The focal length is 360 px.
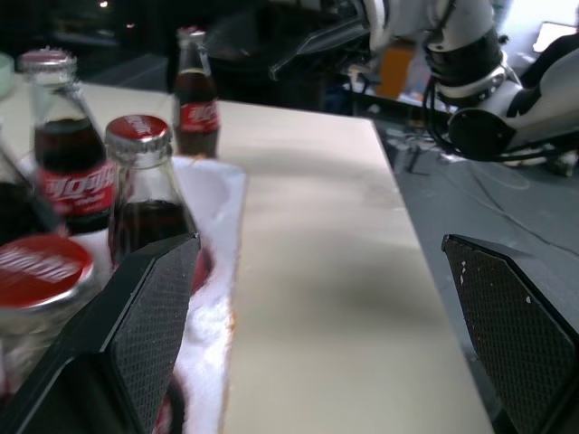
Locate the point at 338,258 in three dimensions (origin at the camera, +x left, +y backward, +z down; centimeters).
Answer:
(-5.1, -37.0, 4.1)

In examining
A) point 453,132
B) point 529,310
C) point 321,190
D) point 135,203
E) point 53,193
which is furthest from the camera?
point 321,190

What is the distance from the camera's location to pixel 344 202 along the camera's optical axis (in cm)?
46.0

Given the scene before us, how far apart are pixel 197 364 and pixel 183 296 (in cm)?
9.4

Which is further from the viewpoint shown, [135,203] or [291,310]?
[291,310]

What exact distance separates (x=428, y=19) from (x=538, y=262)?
30.1 cm

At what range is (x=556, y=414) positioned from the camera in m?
0.06

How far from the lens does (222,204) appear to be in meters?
0.26

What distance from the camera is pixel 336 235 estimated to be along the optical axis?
400mm

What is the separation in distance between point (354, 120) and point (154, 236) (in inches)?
24.16

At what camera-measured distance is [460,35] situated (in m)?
0.31

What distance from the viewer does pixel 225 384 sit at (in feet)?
0.53

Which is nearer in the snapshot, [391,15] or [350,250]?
[391,15]

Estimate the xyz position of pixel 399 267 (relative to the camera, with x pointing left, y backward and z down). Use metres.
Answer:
(-0.115, -0.372, 0.051)

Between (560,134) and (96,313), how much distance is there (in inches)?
15.34

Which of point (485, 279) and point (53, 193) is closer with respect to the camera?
point (485, 279)

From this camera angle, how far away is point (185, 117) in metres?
0.39

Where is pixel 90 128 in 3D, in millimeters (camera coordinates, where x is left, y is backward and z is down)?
(138, -247, -63)

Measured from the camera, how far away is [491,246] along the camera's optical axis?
8.5cm

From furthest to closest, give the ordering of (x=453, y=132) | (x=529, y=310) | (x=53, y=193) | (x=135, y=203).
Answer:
1. (x=453, y=132)
2. (x=53, y=193)
3. (x=135, y=203)
4. (x=529, y=310)

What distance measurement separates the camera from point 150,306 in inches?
2.69

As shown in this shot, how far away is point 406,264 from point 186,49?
1.050 ft

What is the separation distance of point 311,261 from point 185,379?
8.37 inches
